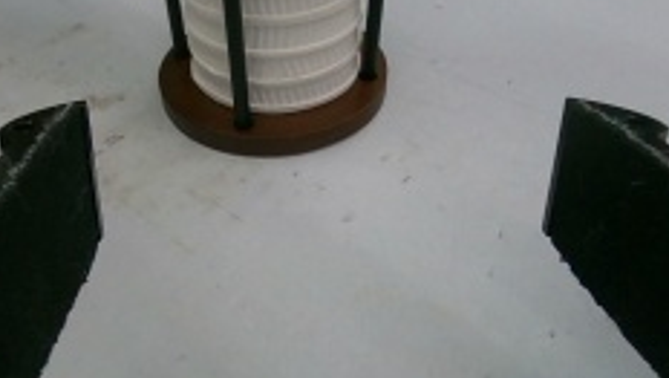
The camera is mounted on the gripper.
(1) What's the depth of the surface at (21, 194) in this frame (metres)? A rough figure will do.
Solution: 0.08 m
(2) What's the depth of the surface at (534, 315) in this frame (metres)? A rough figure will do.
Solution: 0.21 m
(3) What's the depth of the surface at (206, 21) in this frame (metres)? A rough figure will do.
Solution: 0.24 m
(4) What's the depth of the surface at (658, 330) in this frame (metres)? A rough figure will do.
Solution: 0.09 m
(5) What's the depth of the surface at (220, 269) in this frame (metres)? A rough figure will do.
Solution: 0.22 m
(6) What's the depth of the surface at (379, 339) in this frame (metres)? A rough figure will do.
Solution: 0.20 m
